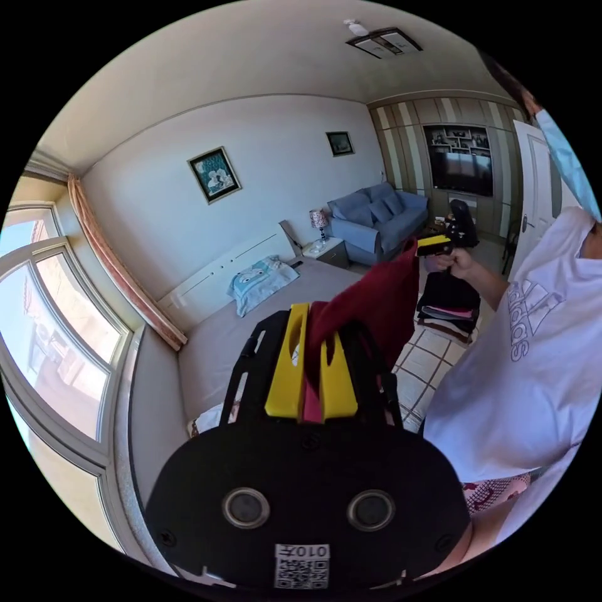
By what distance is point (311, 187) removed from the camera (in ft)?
7.883

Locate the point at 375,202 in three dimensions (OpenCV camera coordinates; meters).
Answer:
(1.371, -1.972, 2.802)

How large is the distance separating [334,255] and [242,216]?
1.451 m

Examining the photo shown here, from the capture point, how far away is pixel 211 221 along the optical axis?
1.858 m

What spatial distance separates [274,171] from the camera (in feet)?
6.616

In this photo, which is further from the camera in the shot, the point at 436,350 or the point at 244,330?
the point at 244,330

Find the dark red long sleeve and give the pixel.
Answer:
[376,301]

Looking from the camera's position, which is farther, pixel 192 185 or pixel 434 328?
pixel 192 185

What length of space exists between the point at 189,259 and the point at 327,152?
9.119 feet

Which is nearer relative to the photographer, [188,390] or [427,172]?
[188,390]

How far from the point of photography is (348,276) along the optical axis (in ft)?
5.721

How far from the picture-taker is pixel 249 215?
2.096 meters

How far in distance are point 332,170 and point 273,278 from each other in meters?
2.251

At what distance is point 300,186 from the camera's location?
2308 millimetres

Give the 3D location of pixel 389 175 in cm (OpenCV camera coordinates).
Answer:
(207.2, -313.0, 316.8)

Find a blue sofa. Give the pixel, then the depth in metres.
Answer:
[380,219], 2.744 metres

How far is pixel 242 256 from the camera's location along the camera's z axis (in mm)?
2199

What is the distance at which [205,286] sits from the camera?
206.3cm

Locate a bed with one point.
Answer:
[251,326]

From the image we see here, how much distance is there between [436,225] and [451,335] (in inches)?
96.82
